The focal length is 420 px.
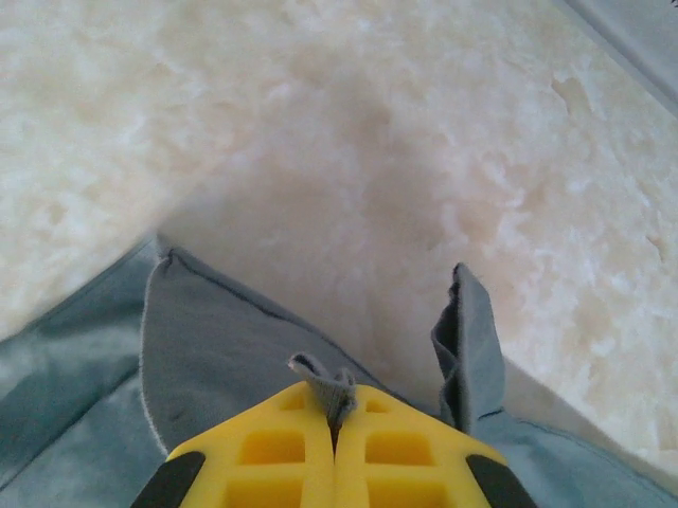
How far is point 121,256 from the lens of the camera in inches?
10.48

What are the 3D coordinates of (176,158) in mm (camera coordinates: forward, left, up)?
(277, 104, 66)

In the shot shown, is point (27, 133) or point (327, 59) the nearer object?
point (27, 133)

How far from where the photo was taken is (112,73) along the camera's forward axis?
0.271m

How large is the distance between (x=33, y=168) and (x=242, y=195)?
12.9cm

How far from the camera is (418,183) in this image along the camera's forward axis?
315 mm

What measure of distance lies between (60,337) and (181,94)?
0.567 feet

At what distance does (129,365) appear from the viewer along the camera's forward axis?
25.7 cm

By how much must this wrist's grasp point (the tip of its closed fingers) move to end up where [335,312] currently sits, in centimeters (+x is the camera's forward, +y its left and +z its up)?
(20.1, -0.2, -0.5)

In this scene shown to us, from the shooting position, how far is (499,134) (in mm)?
333

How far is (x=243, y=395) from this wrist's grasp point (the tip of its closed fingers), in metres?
0.175

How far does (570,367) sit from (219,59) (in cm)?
35.8

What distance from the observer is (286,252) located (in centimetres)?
29.0

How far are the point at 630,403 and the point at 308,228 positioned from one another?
0.311 m

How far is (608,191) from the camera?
0.355 metres

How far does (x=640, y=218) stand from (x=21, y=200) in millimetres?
474

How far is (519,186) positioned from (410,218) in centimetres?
10.0

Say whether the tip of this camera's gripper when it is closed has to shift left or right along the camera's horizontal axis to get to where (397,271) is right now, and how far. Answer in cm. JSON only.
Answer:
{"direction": "right", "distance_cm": 4.8}

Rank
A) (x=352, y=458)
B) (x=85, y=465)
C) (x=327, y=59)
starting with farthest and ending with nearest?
(x=327, y=59)
(x=85, y=465)
(x=352, y=458)

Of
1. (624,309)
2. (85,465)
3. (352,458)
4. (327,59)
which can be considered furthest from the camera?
(624,309)

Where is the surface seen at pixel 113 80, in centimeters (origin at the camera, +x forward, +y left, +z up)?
(27.0, 14.3, 11.6)

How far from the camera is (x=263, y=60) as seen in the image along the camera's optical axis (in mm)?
293

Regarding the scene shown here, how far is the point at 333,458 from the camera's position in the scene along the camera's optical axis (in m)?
0.063

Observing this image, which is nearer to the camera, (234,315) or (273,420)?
(273,420)

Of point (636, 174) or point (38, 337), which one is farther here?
point (636, 174)

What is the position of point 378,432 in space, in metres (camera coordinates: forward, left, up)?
(0.071, -0.008, -0.030)

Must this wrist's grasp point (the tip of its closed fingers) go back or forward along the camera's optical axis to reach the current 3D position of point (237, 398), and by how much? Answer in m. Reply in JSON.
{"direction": "forward", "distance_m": 0.157}
